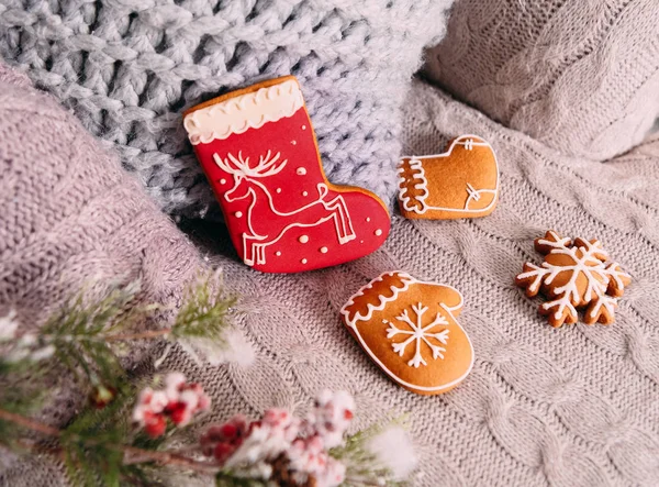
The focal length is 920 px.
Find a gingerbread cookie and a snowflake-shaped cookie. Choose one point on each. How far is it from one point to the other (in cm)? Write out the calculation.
Gingerbread cookie: pixel (280, 181), depth ≈ 56.7 cm
Snowflake-shaped cookie: pixel (574, 280), depth ≈ 58.4 cm
Gap across the image ≈ 19.6 cm
Depth gap = 58.4 - 56.7 = 1.7 cm
Distance = √(gap across the image² + depth gap²) = √(19.6² + 1.7²) = 19.7 cm
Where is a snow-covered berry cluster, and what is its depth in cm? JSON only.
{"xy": [169, 405], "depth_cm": 45.3}
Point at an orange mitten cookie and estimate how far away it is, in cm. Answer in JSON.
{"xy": [411, 331], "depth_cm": 56.3}
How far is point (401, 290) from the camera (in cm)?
58.0
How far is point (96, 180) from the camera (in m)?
0.527
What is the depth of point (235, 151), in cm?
54.9
